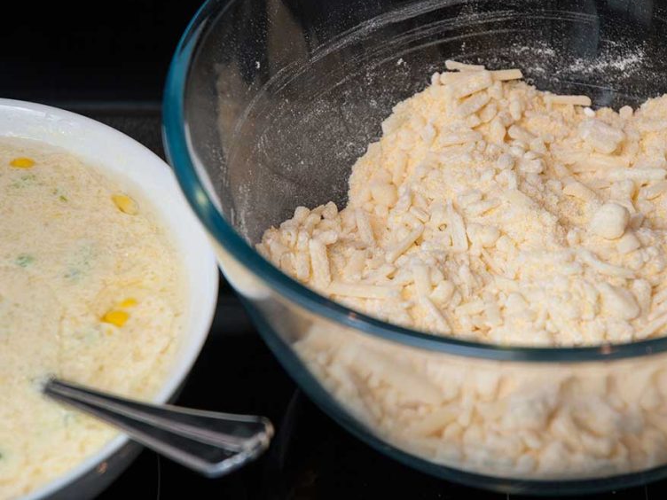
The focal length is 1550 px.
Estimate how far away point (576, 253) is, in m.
0.530
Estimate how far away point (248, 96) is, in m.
0.577
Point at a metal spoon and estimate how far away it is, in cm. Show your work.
Position in the image: (175, 429)
Edges: (43, 391), (262, 451)
Size in the image = sqrt((262 - 43)^2 + (451 - 391)^2) = 227 px
True size: about 7.0 cm
Distance from the camera = focal length * true size / size in the image = 1550 * 7.0 / 227 = 47.8 cm
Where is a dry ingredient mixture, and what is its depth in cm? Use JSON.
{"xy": [553, 275], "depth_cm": 52.4}
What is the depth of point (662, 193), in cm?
56.8
